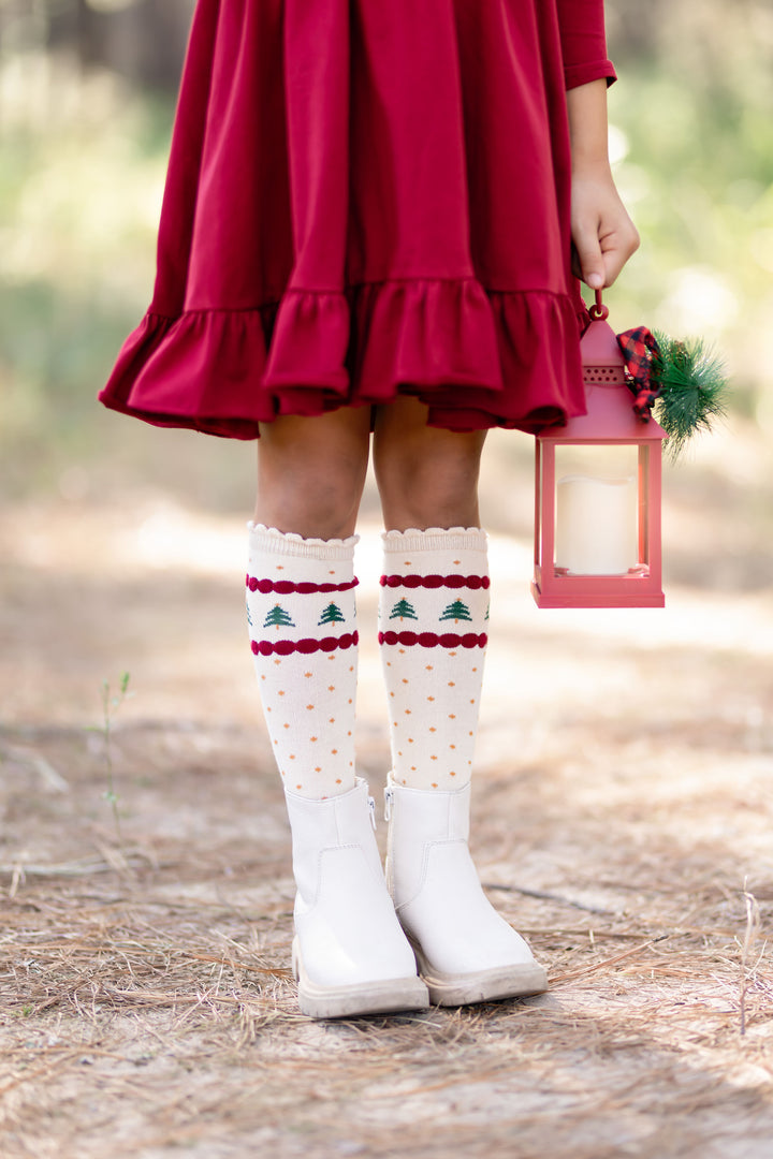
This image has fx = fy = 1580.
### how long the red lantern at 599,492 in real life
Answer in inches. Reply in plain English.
around 7.5 inches

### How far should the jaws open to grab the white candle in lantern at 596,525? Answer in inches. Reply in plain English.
Around 2.0 inches across.

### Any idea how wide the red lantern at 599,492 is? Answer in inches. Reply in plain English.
Maybe 3.1 inches.

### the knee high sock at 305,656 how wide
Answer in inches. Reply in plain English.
Somewhere near 2.4 inches.

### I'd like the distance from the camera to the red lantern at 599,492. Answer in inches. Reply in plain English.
That's 40.3 inches.

